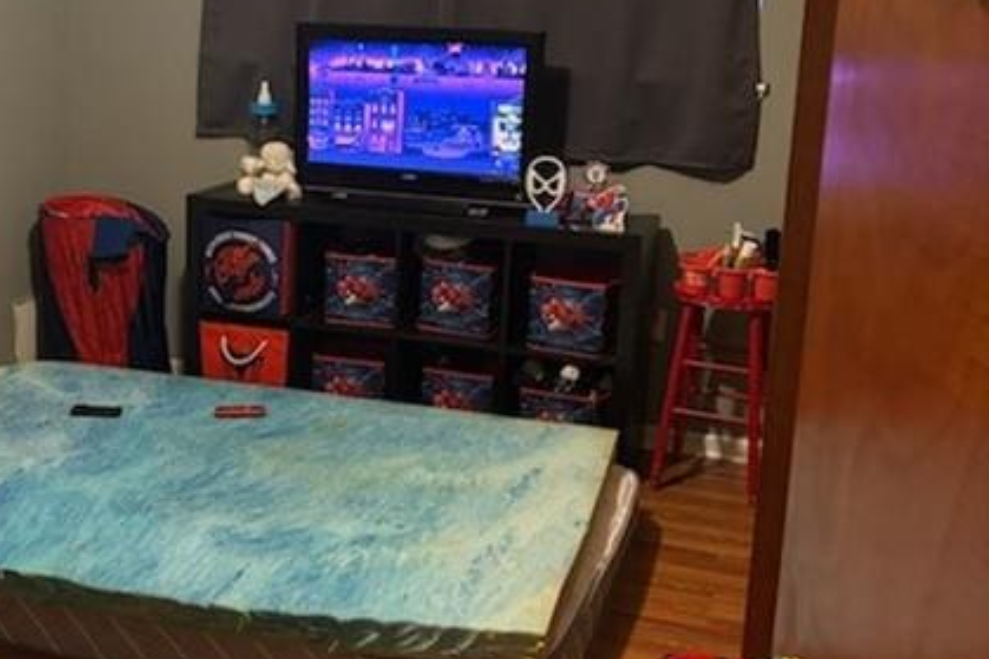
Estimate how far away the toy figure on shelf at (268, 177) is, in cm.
437.5
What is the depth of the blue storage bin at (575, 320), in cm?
405.9
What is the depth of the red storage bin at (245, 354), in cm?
439.5
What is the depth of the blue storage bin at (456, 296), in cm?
421.5
